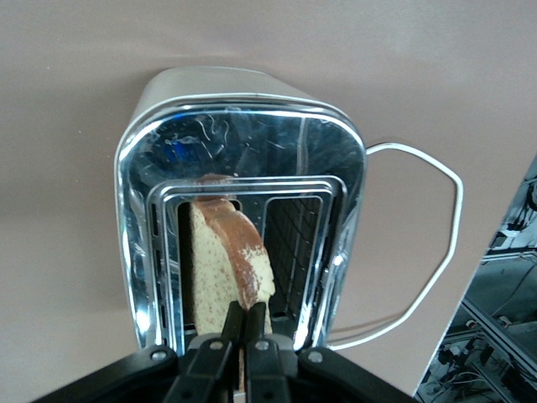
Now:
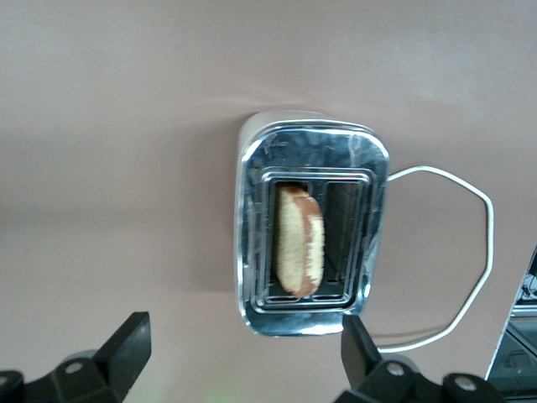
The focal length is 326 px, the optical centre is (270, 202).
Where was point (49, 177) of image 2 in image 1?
out of view
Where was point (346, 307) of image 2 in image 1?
[302, 351]
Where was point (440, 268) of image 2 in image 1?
[401, 257]
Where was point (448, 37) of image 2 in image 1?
out of view
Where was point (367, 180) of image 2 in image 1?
[332, 191]
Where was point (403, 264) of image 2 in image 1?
[362, 257]
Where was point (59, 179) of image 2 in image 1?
out of view
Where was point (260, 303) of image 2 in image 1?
hidden
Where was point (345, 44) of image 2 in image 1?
out of view
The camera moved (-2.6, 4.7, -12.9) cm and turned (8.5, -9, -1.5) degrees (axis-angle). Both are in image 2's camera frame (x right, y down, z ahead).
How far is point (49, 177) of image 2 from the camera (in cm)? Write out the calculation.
In image 1: out of view, so can't triangulate
Depth by eye: about 46.0 cm
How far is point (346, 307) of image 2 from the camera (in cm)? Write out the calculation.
In image 1: (302, 351)
Lens distortion: small
With the camera's turn undone = (302, 351) rotated by (-8.5, 9, 1.5) degrees = (355, 421)
Parallax in y = 421 - 307 = 114 px
Pixels from centre = 421 - 202 = 219 px
Depth = (focal length * move down - pixels from centre * move ahead) / parallax = (326 * 4.7 - 219 * (-12.9)) / 114 = (1532.2 - (-2825.1)) / 114 = 4357.3 / 114 = 38.2 cm
